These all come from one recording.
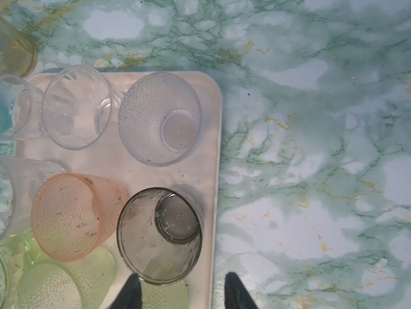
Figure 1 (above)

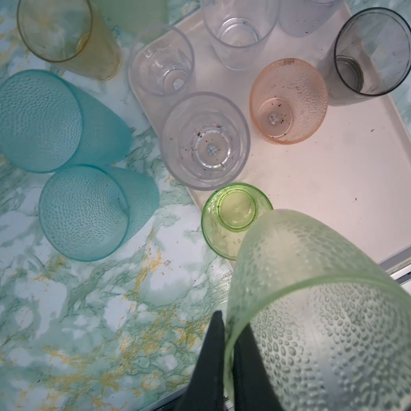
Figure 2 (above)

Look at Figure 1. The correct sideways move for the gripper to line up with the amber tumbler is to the left.
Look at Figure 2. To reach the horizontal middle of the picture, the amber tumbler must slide left.
